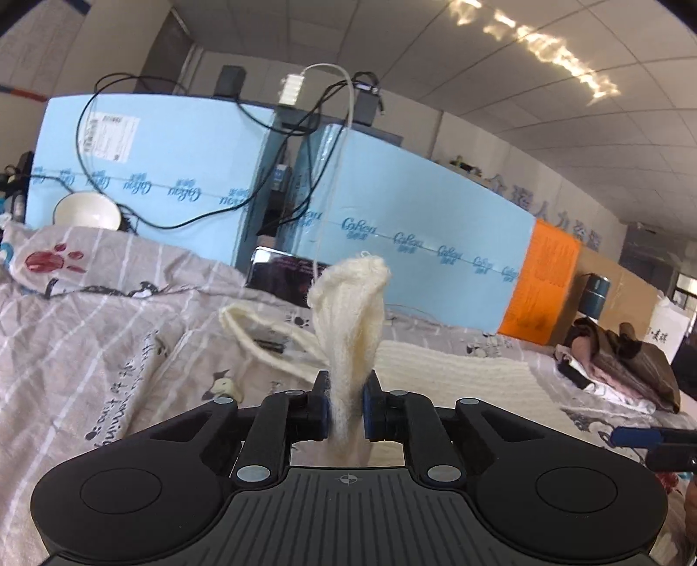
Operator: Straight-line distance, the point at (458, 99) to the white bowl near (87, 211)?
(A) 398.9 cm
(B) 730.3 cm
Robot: A
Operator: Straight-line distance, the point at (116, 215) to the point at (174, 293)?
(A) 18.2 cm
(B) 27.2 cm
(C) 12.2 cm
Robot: A
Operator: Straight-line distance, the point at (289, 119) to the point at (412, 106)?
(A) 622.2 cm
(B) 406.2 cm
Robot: B
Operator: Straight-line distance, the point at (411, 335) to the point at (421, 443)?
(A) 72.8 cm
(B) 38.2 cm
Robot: B
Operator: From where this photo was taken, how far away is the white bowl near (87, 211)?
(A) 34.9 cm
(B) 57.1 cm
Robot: A
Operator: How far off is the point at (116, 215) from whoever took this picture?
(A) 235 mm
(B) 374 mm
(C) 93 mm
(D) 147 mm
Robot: B
